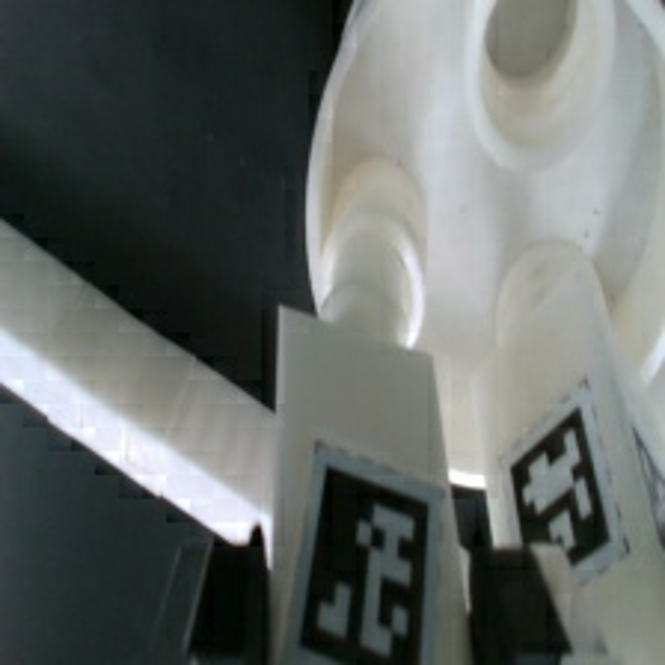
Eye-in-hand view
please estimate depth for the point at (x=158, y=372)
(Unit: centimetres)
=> 20.1 centimetres
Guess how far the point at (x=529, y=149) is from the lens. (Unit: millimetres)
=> 118 millimetres
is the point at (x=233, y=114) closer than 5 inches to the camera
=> no
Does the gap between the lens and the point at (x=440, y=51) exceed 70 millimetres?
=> yes
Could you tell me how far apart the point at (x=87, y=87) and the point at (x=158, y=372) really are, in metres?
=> 0.068 metres
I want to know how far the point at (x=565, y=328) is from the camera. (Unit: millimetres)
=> 125 millimetres
